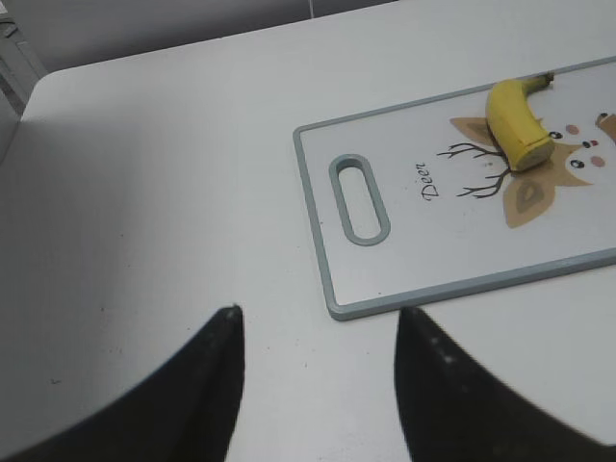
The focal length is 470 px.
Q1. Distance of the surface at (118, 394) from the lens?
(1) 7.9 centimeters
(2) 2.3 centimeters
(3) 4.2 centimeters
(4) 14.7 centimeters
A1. 1

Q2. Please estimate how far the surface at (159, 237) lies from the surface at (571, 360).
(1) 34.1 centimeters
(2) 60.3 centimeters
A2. 1

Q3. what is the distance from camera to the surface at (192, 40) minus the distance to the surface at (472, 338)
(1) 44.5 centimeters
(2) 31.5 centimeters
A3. 2

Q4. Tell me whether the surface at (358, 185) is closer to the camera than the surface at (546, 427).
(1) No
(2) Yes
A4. 1

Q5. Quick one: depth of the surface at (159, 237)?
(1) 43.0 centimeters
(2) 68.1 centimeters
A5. 1

